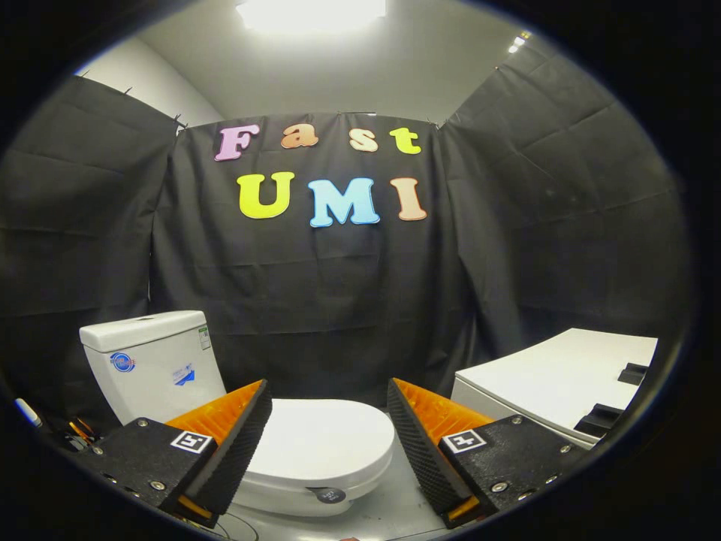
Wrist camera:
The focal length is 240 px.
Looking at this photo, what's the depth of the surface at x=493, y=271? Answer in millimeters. 942 millimeters
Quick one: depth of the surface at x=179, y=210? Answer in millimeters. 1051 millimeters
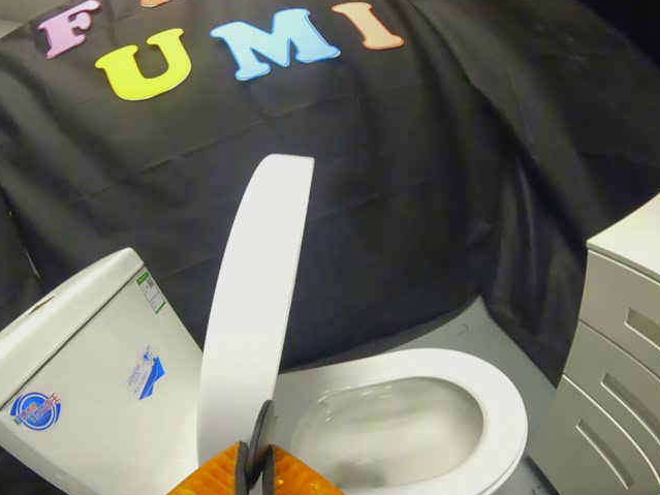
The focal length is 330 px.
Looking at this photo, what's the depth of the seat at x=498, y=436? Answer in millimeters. 306 millimeters
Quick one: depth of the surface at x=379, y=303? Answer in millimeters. 1224 millimeters
